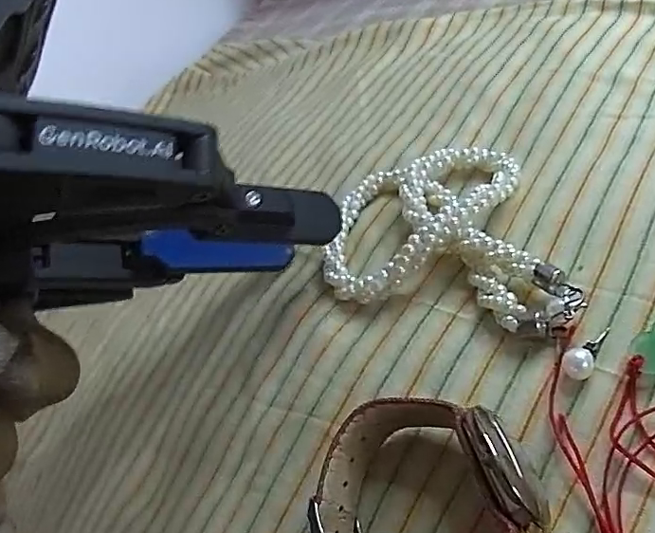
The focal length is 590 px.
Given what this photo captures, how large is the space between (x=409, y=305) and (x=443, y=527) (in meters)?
0.075

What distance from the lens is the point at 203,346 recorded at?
0.759 ft

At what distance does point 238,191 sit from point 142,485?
11.4 cm

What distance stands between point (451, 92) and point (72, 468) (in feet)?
0.786

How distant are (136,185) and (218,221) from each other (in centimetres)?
4.3

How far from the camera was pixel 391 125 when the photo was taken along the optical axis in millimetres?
265

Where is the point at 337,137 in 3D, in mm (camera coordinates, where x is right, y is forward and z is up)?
(3, 280, 63)

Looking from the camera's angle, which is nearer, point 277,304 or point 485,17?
point 277,304

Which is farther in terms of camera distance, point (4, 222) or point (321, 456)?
point (321, 456)

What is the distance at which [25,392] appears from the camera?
0.135m

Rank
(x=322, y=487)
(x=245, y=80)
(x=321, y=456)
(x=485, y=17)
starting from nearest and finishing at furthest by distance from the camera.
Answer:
(x=322, y=487) → (x=321, y=456) → (x=485, y=17) → (x=245, y=80)

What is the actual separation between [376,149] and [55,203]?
0.516 ft

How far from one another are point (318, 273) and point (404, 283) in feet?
0.127

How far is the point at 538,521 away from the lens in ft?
0.362

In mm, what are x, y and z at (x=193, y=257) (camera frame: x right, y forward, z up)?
(-49, 209, 5)

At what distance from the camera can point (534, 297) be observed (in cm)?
16.3

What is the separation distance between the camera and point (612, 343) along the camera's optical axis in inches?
5.51

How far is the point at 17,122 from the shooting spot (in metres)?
0.117

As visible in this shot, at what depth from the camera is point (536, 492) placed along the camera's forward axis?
4.53 inches

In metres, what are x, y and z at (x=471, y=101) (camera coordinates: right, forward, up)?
(0.059, 0.247, 0.074)

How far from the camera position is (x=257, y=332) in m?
0.218

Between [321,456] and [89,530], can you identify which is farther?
[89,530]

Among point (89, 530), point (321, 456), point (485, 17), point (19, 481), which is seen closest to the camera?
point (321, 456)
